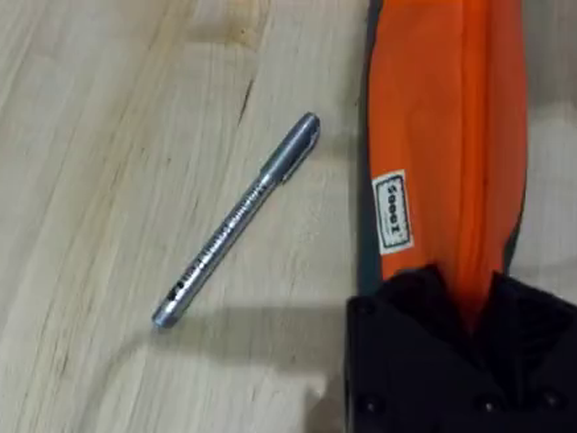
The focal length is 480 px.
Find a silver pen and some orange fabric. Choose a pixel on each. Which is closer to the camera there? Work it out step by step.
Silver pen: at (295, 147), depth ~ 27.0 cm
Orange fabric: at (448, 70), depth ~ 18.8 cm
Compare the depths: 18.8 < 27.0
Closer to the camera: orange fabric
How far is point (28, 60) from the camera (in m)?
0.290
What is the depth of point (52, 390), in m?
0.243
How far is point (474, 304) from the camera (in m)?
0.170
